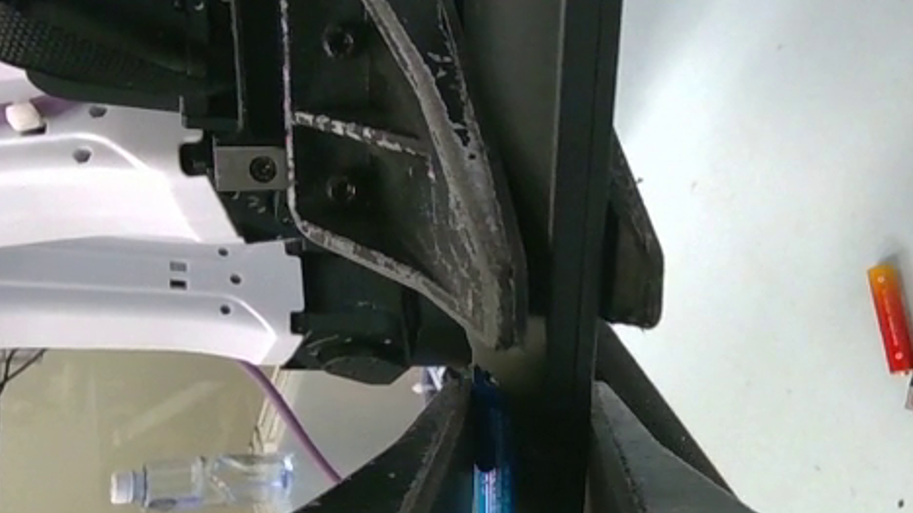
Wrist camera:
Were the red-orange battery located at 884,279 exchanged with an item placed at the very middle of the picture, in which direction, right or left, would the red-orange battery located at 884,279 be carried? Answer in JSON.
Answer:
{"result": "left"}
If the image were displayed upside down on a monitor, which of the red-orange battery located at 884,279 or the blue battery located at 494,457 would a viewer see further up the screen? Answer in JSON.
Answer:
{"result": "the blue battery"}
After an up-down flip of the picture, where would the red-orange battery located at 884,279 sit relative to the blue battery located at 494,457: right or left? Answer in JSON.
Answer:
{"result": "right"}
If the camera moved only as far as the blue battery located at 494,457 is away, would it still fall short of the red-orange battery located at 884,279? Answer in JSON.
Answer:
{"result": "yes"}
